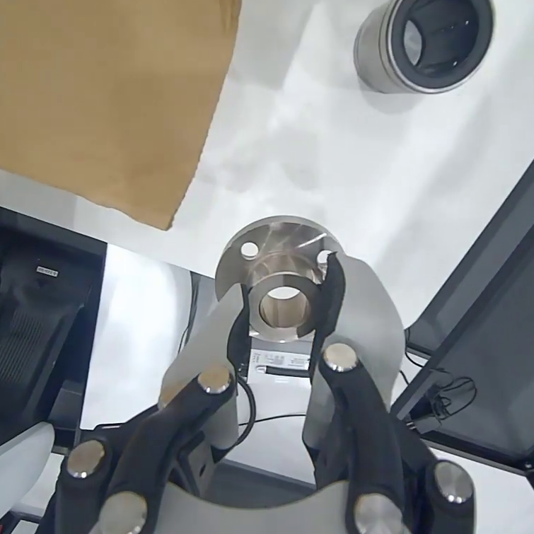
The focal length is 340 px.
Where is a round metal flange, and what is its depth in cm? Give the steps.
Pixel: (279, 255)
Opposite edges: (253, 333), (292, 217)
Span in the image = √((292 - 253)² + (333 - 217)²) = 122 px
Actual span ≈ 4.7 cm
Distance from the camera = focal length × actual span / span in the image = 340 × 4.7 / 122 = 13.1 cm
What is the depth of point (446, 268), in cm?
28.8
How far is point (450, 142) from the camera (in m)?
0.238
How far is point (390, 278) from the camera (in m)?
0.294
